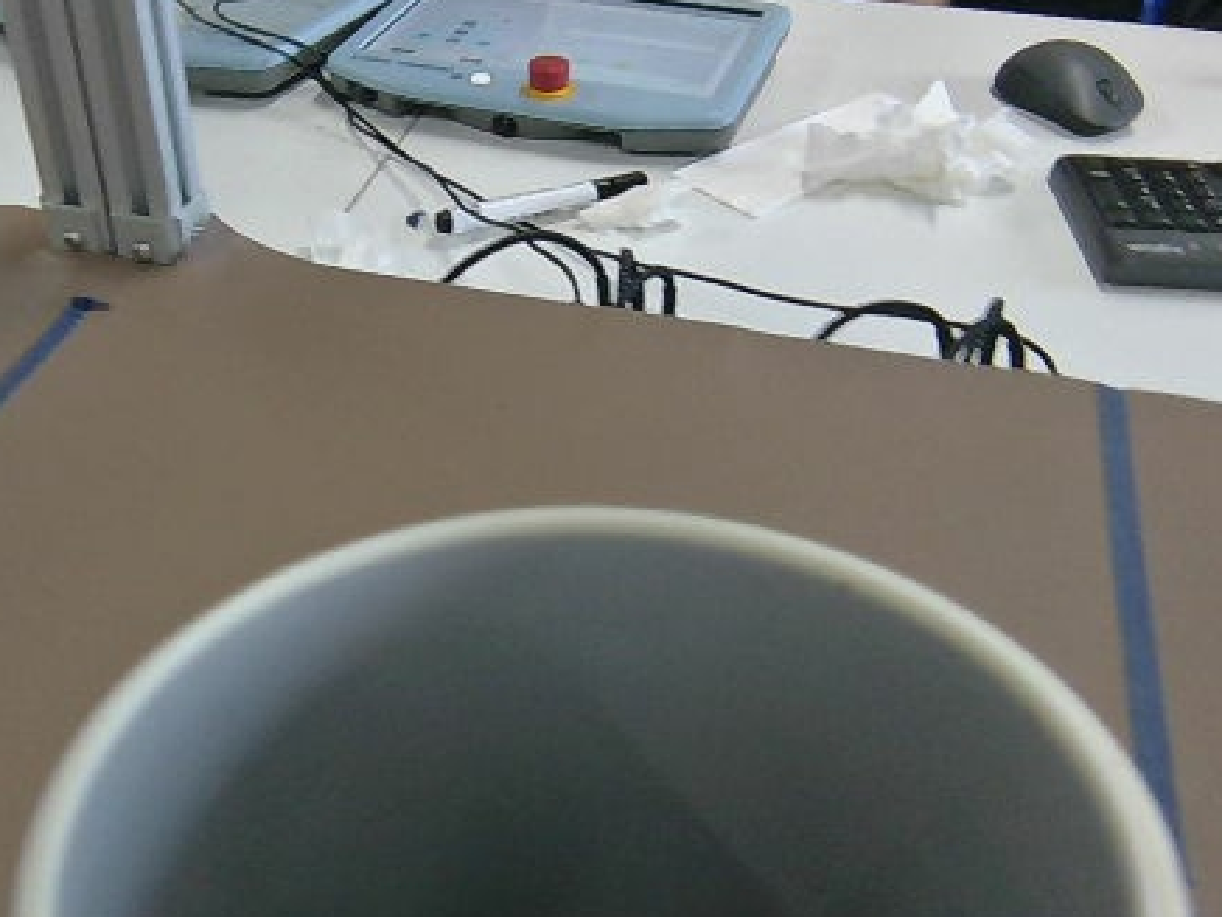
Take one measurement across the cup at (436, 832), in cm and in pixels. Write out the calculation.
Real span ≈ 8.8 cm
Opposite edges: (32, 832), (1167, 832)
Span in the image = 1167 - 32 = 1135 px
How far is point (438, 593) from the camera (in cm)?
13.4
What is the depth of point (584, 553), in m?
0.134
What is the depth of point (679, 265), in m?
0.756
